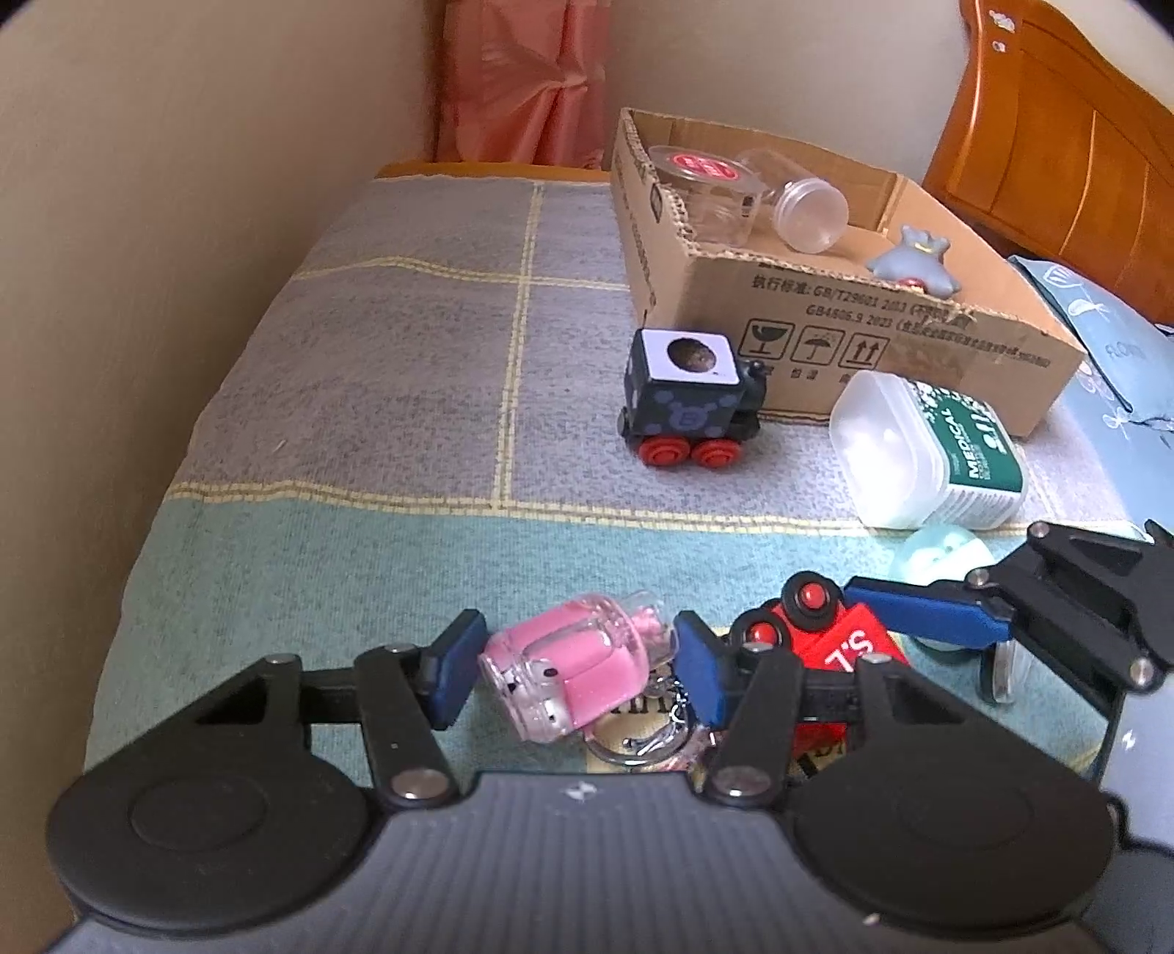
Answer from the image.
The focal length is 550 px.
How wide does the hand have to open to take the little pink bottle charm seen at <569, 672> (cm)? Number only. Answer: 3.1
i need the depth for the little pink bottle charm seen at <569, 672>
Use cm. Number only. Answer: 13.3
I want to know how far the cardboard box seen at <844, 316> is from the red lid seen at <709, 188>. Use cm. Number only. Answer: 14.6
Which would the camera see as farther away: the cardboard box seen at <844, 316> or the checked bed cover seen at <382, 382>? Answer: checked bed cover
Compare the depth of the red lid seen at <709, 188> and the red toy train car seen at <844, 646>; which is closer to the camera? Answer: red toy train car
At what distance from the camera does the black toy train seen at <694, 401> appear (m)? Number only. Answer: 0.180
